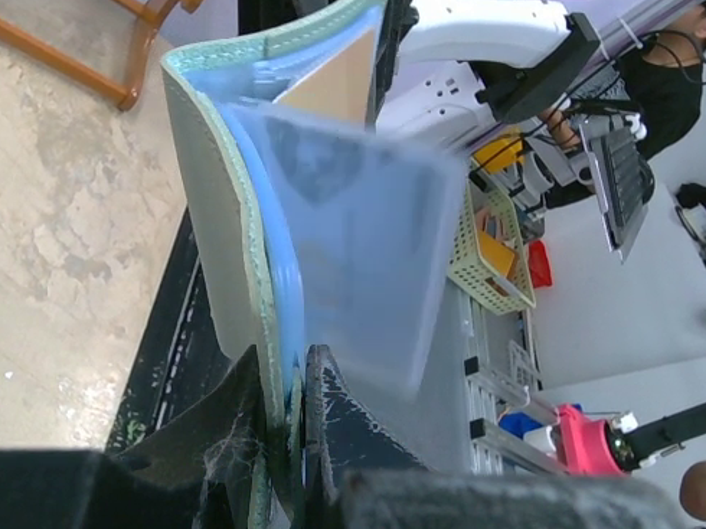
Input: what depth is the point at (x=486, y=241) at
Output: roughly 1.060 m
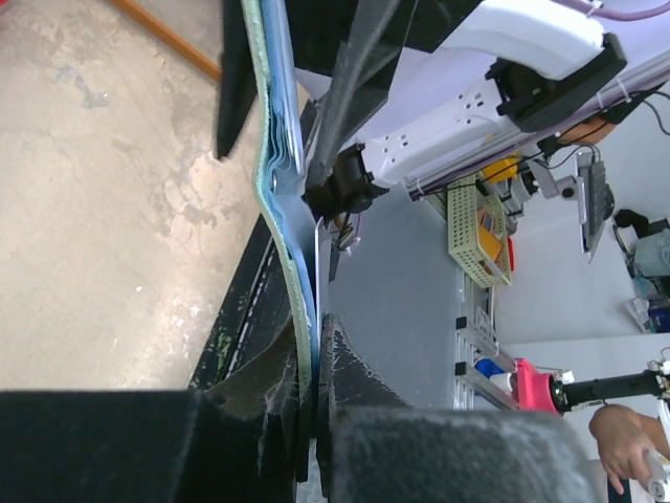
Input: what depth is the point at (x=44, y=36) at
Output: roughly 0.451 m
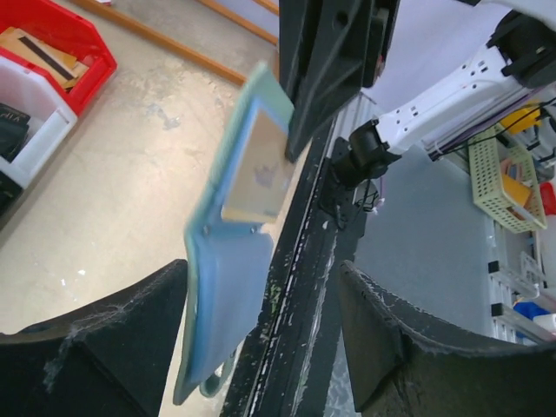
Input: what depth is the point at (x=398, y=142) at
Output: roughly 0.552 m
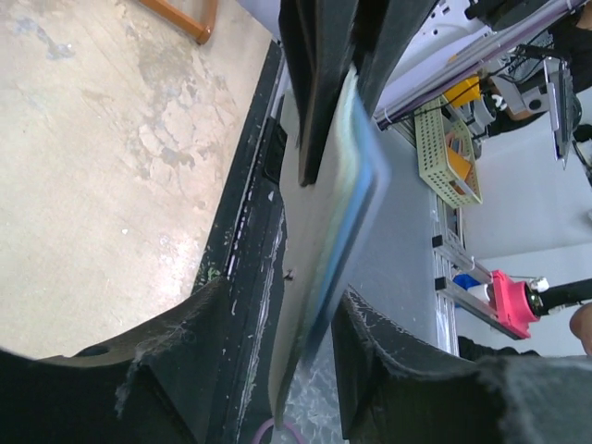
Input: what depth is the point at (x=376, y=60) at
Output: roughly 0.108 m
